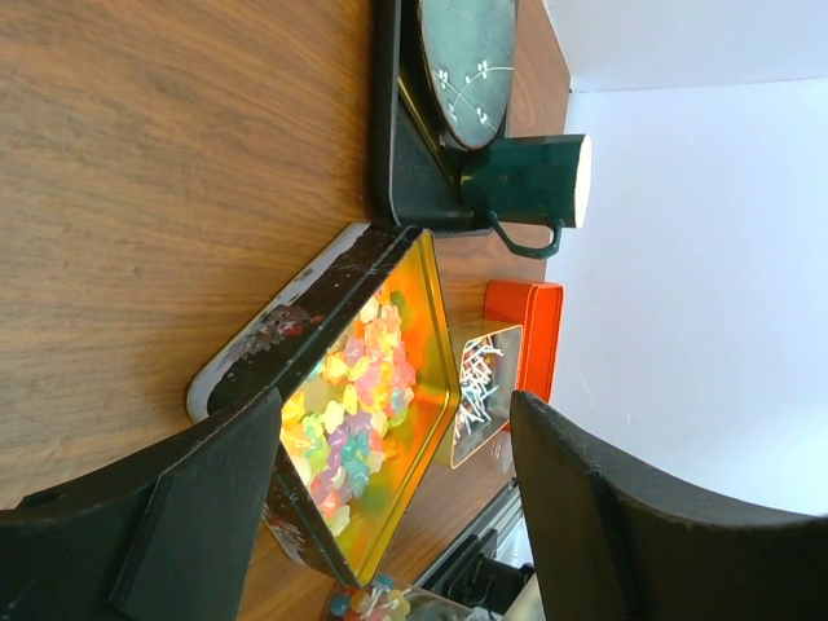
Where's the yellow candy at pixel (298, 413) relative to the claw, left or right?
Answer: left
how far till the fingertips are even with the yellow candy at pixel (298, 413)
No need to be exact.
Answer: 7 centimeters
